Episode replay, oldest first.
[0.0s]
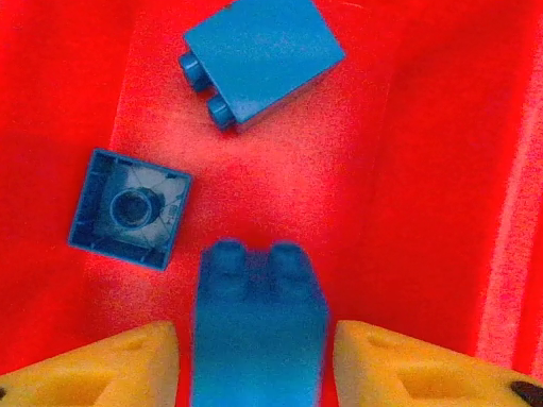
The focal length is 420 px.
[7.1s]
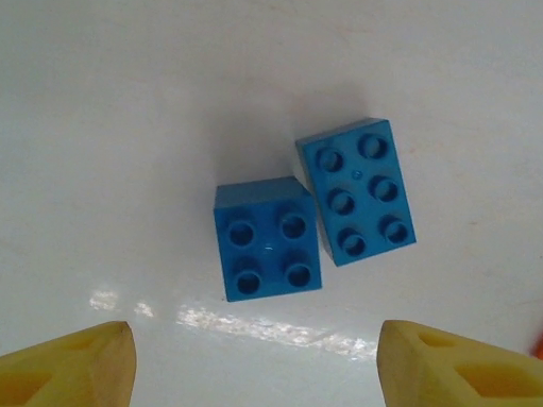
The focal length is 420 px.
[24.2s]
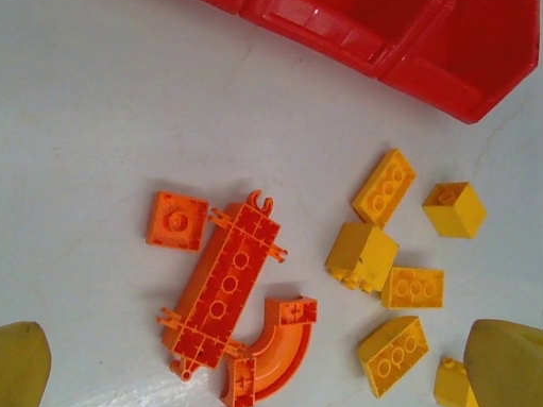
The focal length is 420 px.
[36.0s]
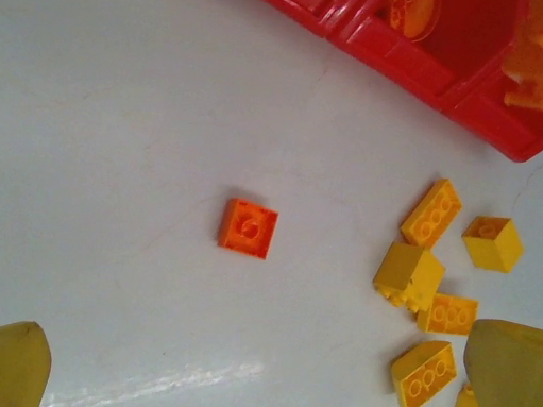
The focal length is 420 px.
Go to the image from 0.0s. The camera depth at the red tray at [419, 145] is 4.9 inches.
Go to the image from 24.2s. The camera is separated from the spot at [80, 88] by 8.9 inches.
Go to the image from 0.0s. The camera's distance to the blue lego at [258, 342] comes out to 3.5 inches.
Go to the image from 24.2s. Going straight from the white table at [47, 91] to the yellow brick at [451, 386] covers 15.1 inches.
